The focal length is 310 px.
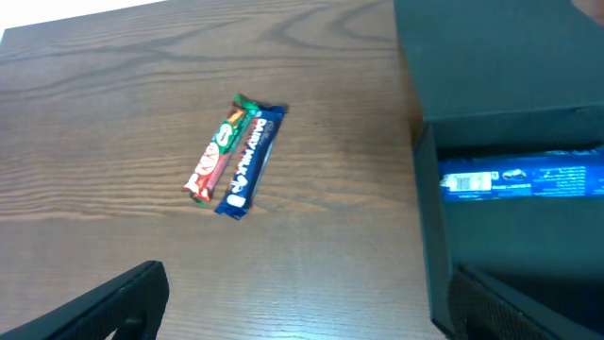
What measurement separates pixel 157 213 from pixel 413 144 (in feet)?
1.073

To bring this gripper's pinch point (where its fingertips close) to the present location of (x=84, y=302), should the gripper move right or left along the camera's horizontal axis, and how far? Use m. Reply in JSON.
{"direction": "left", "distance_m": 0.047}

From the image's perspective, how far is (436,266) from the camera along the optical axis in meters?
0.276

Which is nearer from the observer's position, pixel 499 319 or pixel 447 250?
pixel 499 319

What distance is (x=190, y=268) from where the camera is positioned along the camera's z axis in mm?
361

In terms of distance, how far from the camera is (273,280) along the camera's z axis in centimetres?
34.0

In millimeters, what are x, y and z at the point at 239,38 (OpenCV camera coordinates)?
(-94, -191, 443)

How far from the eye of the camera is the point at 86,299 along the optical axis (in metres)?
0.068

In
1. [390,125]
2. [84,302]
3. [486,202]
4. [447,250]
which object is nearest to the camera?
[84,302]

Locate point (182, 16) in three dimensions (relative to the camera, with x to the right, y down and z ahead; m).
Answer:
(-0.191, -0.241, 0.477)

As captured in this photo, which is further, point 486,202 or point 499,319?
point 486,202

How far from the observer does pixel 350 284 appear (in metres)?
0.323

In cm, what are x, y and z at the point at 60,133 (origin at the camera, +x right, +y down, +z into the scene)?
(-36.8, -5.5, 45.9)

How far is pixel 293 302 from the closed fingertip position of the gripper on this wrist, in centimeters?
25.8

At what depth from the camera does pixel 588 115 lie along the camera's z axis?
0.854ft

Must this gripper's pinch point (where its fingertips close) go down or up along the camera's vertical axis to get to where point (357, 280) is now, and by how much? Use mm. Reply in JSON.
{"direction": "down", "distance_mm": 82}

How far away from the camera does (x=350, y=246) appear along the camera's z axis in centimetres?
33.4

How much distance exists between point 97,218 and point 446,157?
0.442 meters

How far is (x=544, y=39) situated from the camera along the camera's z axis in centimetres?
32.4

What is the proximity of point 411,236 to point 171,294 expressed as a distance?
0.282 meters

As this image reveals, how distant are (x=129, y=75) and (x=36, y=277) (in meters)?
0.306

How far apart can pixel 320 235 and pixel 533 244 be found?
0.213m

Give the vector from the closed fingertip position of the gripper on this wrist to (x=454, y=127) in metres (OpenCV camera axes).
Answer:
(0.140, -0.073, 0.187)

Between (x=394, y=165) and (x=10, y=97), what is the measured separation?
61.7cm

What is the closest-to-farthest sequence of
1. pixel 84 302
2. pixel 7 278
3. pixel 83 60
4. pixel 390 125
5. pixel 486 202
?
pixel 84 302, pixel 486 202, pixel 390 125, pixel 7 278, pixel 83 60

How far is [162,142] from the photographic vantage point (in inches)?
16.45
